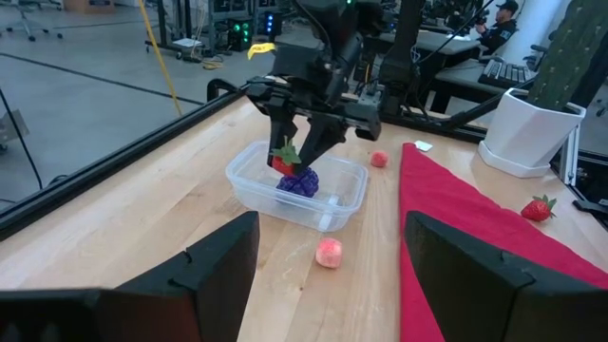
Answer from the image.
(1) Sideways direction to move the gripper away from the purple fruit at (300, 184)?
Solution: right
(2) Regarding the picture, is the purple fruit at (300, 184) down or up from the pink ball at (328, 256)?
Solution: up
